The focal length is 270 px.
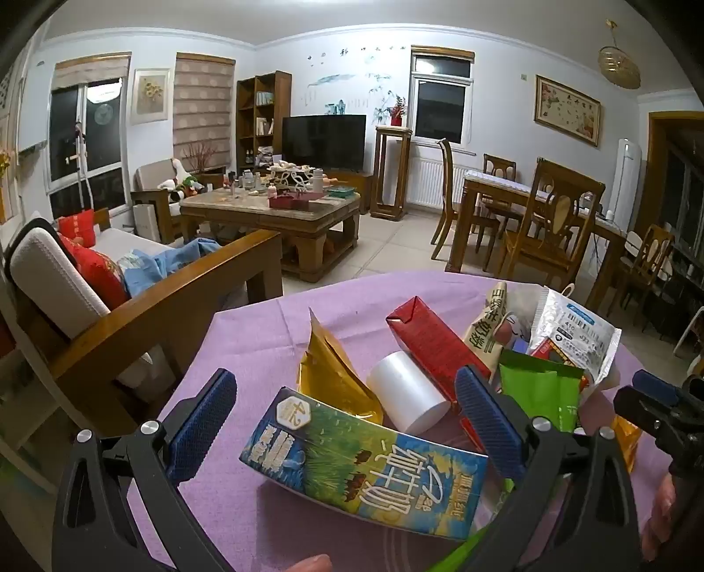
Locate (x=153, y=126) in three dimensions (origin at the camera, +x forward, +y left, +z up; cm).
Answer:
(228.7, 243.9, 213.5)

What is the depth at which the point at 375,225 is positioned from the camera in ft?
9.74

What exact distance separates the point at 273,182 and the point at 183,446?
2.34 meters

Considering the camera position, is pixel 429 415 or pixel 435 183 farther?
pixel 435 183

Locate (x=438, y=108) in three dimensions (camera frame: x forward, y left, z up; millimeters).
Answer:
(2814, -1215, 2454)

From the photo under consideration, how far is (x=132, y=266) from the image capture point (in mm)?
757

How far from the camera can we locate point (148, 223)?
2252 millimetres

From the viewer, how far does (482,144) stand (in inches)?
109.31

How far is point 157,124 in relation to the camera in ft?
7.63

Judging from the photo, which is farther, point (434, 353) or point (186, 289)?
point (186, 289)

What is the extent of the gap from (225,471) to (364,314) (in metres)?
0.22

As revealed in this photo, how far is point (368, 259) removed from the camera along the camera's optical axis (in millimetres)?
2217

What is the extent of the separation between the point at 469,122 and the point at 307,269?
2.90 metres

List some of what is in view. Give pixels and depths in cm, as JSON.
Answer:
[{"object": "blue-and-green milk carton", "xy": [365, 458], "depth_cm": 11.2}, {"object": "lilac-clothed round worktop", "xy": [264, 335], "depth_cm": 26.9}]

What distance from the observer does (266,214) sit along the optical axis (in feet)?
5.43

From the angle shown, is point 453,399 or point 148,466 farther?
point 453,399

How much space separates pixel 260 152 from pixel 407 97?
223.5cm

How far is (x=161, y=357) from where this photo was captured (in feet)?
2.14
